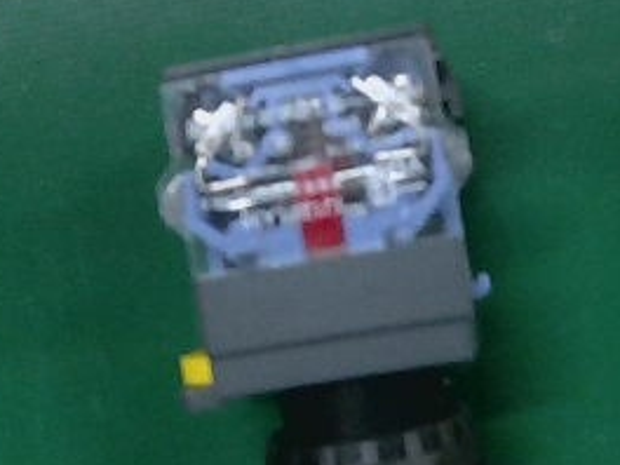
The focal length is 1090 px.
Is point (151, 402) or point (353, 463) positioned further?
point (151, 402)

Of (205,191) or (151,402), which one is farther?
(151,402)

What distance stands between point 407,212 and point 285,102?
1.9 cm

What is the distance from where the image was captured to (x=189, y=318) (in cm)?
15.4

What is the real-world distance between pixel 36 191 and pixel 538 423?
3.04 inches

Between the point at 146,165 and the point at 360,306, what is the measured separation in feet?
0.147

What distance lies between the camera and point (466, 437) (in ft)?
0.431

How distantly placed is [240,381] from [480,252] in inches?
1.71

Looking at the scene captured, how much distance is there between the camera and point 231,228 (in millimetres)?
126

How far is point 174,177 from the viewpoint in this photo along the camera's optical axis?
12.9 centimetres

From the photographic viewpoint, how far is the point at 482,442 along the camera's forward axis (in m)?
0.152

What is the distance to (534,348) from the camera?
0.494 ft

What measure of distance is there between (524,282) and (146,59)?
0.198 feet

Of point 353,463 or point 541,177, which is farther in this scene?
point 541,177

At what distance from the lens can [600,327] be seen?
0.492 feet

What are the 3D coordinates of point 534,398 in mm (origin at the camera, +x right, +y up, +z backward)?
(32, -23, -151)

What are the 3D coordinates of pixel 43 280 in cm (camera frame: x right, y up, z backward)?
(-3.7, -0.7, -15.5)

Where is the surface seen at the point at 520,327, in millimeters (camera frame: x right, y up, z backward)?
(29, -13, -151)

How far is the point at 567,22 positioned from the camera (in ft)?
0.485

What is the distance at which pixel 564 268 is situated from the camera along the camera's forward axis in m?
0.150

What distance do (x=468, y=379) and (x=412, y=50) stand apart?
0.049 metres
